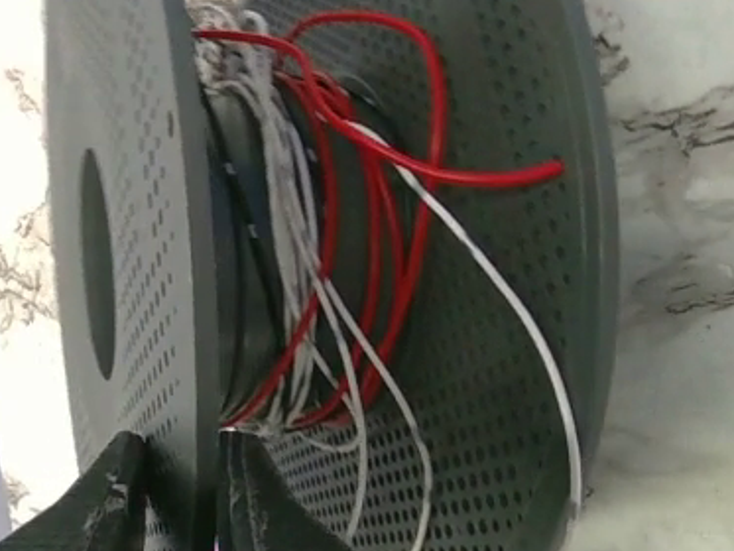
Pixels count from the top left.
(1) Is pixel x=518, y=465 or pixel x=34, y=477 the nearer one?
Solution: pixel x=518, y=465
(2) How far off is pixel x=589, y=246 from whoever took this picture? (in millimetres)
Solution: 135 mm
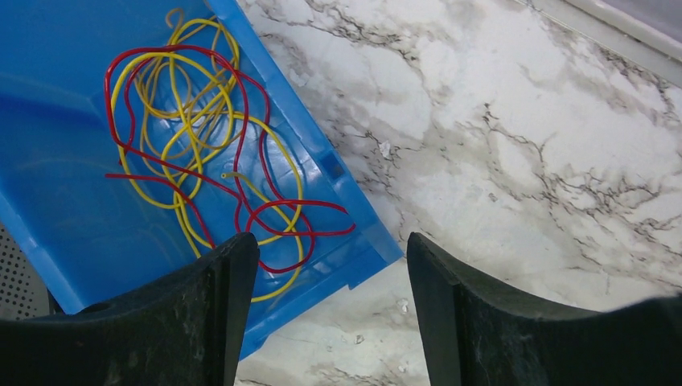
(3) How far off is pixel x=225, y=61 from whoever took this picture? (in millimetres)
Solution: 251 mm
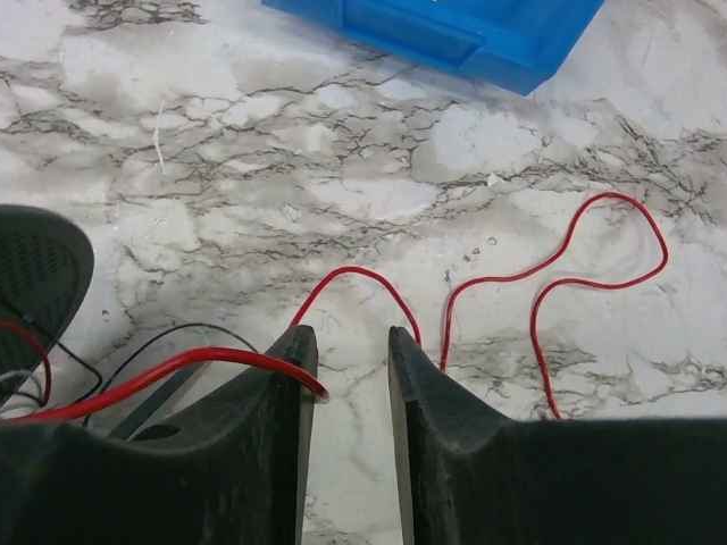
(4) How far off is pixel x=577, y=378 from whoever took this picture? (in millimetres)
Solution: 307 mm
